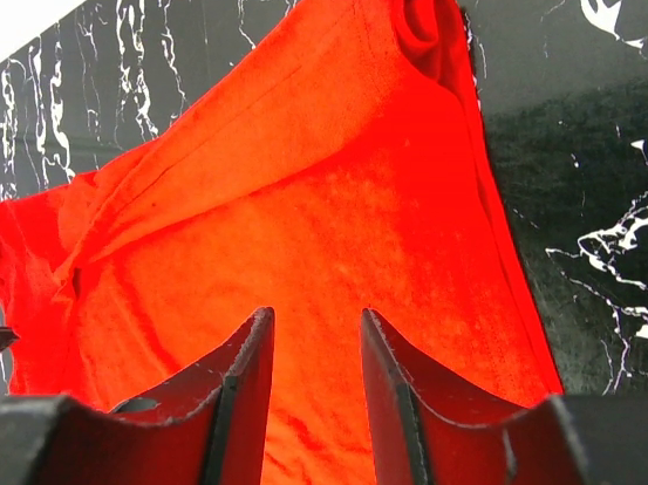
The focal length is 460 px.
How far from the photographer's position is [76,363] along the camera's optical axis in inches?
17.89

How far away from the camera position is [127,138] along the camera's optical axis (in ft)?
1.239

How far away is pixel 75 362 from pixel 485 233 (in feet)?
1.396

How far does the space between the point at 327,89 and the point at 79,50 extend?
29.3 centimetres

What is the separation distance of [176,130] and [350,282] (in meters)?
0.158

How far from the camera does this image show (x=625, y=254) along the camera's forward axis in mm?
184

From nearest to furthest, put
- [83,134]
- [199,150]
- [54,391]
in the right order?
[199,150] < [83,134] < [54,391]

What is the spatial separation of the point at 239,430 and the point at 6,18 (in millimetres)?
567

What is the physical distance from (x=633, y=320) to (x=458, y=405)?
15.2 cm

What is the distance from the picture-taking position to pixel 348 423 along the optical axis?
26.9 centimetres

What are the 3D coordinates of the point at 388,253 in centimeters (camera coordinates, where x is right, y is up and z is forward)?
(3.4, -0.6, 24.5)

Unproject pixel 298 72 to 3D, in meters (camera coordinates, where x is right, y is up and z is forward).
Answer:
(-0.014, 0.092, 0.252)

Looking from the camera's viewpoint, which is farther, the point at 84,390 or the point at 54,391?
the point at 54,391

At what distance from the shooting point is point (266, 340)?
127 mm

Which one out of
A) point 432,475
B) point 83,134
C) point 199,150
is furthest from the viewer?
point 83,134

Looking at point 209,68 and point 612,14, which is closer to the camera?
point 612,14

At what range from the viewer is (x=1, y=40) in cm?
48.9

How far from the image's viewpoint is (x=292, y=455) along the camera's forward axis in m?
0.296

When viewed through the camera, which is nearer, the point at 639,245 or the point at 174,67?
the point at 639,245

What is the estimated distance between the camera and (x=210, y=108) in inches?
11.55

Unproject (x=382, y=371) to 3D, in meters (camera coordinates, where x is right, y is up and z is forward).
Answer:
(0.013, -0.028, 0.100)

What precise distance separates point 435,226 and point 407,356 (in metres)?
0.136

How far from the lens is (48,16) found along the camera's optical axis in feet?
1.420
